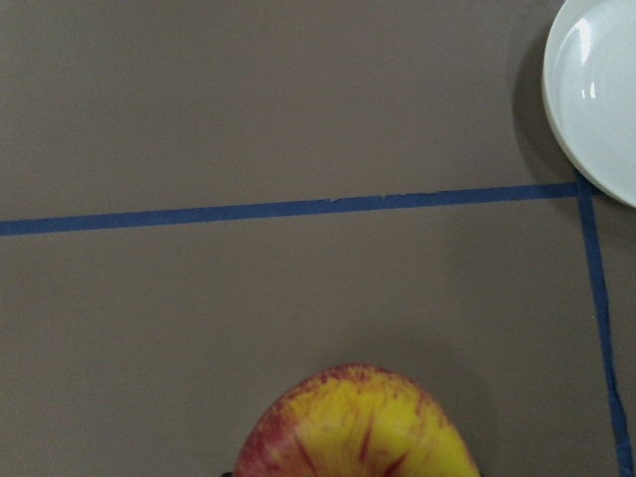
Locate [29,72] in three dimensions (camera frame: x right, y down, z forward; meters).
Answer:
(-0.202, -0.118, 0.321)

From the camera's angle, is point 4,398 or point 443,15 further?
point 443,15

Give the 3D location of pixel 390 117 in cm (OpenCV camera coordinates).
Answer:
(4.9, -8.5, 32.0)

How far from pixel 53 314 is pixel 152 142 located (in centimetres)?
13.1

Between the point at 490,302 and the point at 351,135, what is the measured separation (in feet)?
0.479

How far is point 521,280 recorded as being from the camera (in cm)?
30.8

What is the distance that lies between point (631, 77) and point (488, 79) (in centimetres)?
9.7

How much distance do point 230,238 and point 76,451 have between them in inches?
6.54

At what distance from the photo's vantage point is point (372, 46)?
326 mm

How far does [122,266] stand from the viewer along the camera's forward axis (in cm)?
30.7

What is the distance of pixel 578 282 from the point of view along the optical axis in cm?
30.9

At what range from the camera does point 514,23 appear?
329 millimetres

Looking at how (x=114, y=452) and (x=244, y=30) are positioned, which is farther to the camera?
(x=244, y=30)

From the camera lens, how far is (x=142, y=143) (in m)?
0.317

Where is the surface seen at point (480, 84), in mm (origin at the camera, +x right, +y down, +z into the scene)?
(113, -109, 323)

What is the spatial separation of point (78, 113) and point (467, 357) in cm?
31.1

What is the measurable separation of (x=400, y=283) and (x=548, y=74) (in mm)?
173

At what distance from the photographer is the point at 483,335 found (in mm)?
304

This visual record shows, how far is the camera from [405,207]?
0.313 m

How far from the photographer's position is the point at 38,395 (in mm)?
296

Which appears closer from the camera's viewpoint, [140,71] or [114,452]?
[114,452]
